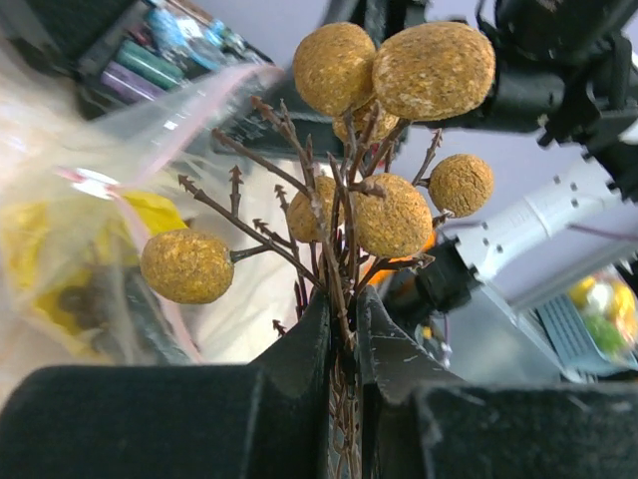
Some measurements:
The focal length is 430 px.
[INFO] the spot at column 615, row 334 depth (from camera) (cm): 84.9
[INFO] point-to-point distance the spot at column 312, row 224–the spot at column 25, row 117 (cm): 47.9
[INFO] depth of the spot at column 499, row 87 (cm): 24.1
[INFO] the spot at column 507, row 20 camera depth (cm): 22.9
